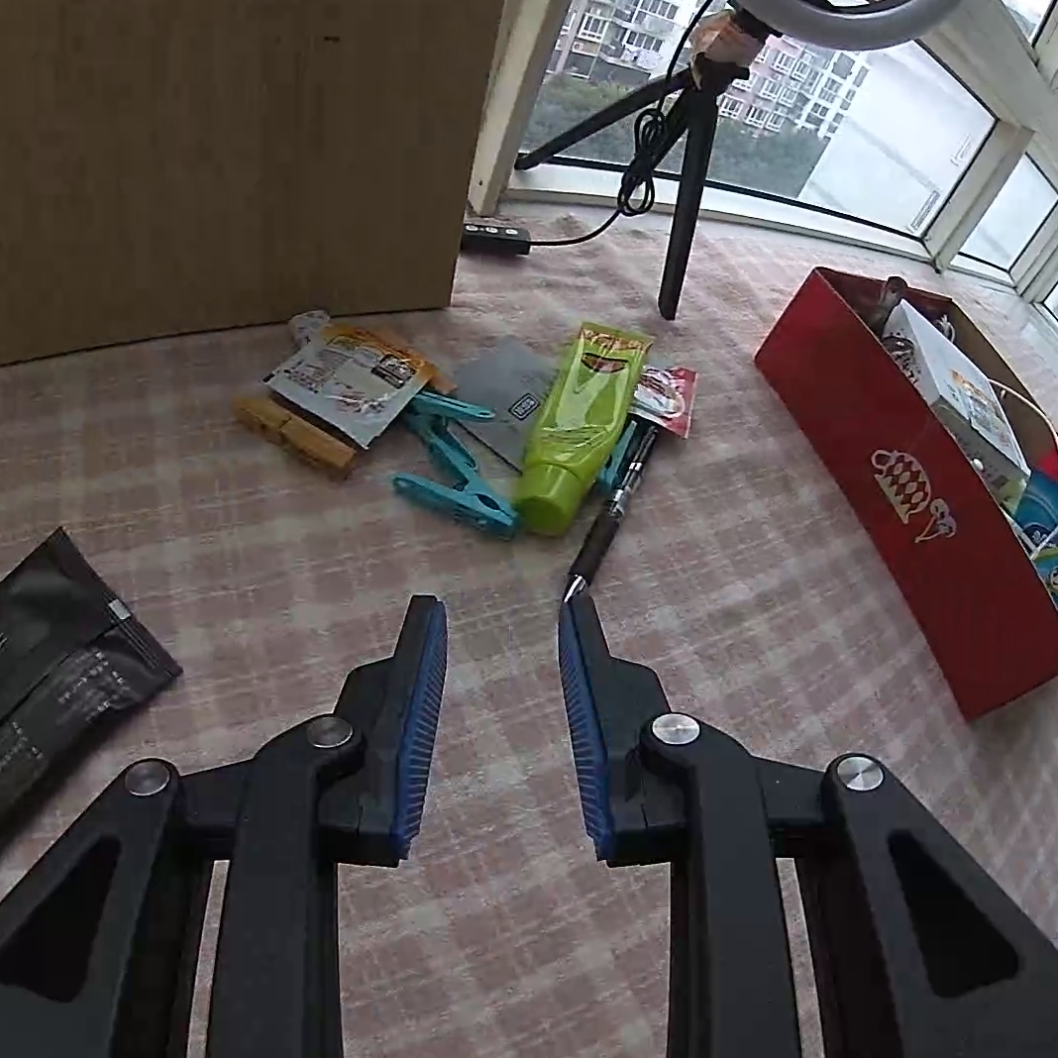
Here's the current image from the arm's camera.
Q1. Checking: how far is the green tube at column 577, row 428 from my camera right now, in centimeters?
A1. Roughly 28.6 cm.

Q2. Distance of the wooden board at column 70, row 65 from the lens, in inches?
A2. About 6.6 in.

